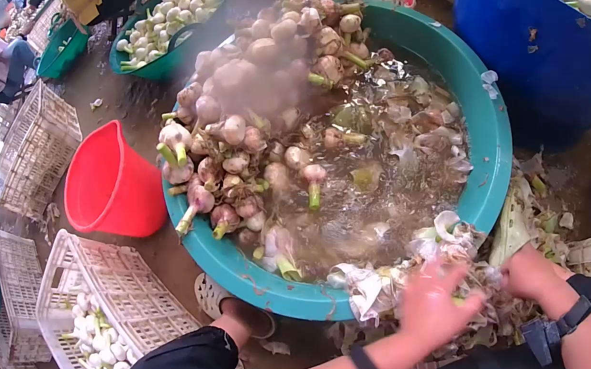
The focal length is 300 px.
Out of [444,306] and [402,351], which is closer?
[402,351]

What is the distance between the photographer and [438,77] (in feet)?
2.08

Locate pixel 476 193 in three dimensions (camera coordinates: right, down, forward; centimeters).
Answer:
(34.7, 1.9, 49.4)

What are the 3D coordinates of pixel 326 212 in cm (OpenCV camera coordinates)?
(6.2, 5.6, 59.4)

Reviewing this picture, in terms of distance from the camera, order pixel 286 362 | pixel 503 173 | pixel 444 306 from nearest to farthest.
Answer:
pixel 444 306 < pixel 503 173 < pixel 286 362

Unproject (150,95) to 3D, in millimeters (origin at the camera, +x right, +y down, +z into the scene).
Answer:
(-598, -344, 1042)

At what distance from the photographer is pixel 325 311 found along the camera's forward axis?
0.45 metres

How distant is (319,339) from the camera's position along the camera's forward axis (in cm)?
63.1

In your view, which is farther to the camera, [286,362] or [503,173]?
[286,362]

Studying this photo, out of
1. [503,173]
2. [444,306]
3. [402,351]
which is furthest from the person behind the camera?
[503,173]

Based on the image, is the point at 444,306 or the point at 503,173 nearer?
the point at 444,306

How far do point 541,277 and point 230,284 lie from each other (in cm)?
51.0

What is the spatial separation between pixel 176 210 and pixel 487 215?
0.60 meters

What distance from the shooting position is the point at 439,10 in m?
0.85

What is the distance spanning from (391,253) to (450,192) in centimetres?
19.0

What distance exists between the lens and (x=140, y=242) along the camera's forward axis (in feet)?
2.71

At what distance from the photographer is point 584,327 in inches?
7.34

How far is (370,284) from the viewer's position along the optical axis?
1.436 feet

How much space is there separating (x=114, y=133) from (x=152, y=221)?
25.3 cm

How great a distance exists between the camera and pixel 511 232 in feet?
1.59

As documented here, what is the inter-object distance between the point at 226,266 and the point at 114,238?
2.019ft

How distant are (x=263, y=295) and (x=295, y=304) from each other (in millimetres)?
60

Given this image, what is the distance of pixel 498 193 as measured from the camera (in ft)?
1.45
